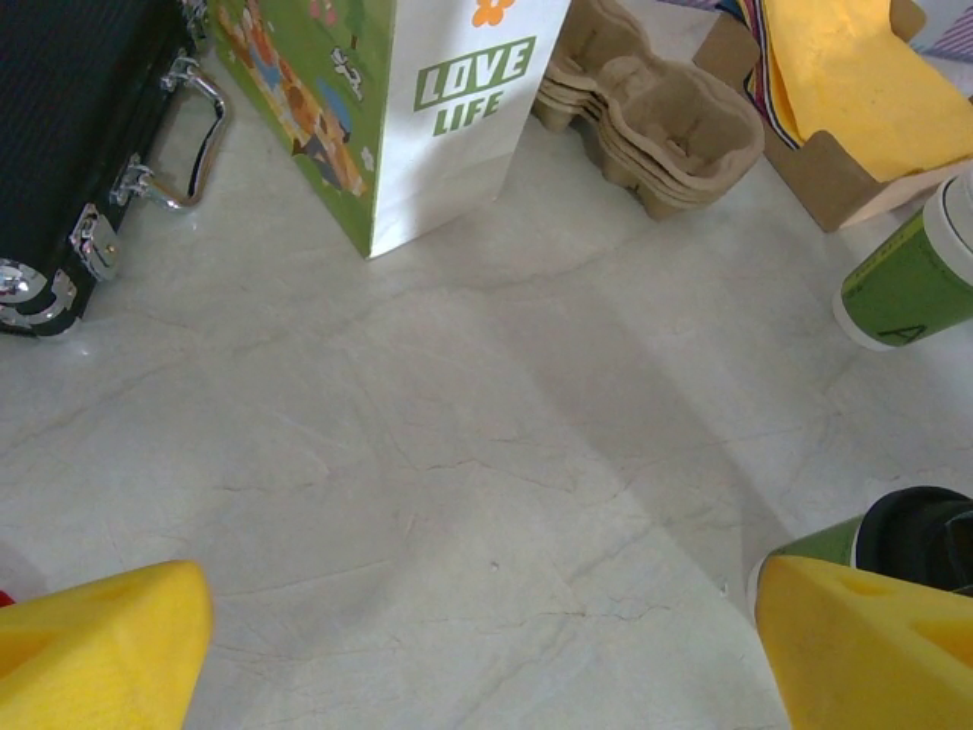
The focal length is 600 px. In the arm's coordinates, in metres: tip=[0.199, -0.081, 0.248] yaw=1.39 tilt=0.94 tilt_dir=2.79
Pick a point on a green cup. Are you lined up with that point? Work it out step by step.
Green cup: at (909, 289)
Where the gripper would land if lowered straight down: (379, 644)
Gap right in the picture: about 0.323 m
Gap up in the picture: about 0.205 m
Picture right, in the arm's axes = (cos(yaw), sin(yaw)) = (cos(1.39), sin(1.39)) = (0.180, 0.984)
Picture up, in the arm's axes = (-sin(yaw), cos(yaw)) = (-0.984, 0.180)
Move = gap right * picture right + gap up * picture up = 0.323 * (0.180, 0.984) + 0.205 * (-0.984, 0.180) = (-0.144, 0.355) m
Goal = tip + move = (0.199, -0.081) + (-0.144, 0.355) = (0.055, 0.274) m
Length of the move = sqrt((-0.144)^2 + 0.355^2) = 0.383 m
Lined up (within 0.02 m)? 0.383 >= 0.02, so no
